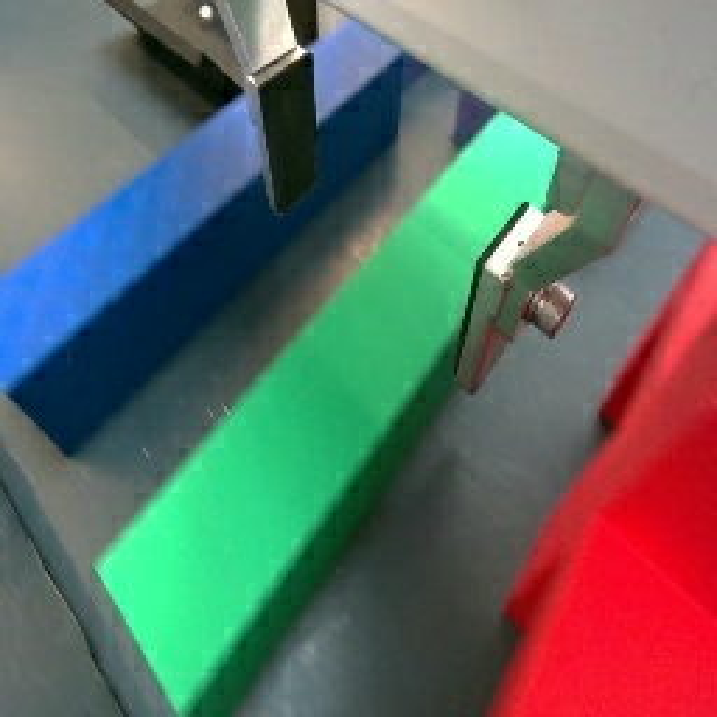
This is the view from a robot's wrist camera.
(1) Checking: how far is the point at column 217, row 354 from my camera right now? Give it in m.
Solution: 0.184 meters
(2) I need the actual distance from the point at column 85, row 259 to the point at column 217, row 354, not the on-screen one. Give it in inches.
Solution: 2.1 inches
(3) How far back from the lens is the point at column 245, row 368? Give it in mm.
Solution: 181 millimeters
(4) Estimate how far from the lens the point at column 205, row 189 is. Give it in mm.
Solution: 173 millimeters
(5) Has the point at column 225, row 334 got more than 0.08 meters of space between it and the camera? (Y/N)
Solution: Y
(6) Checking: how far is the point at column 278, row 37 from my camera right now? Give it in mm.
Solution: 144 millimeters
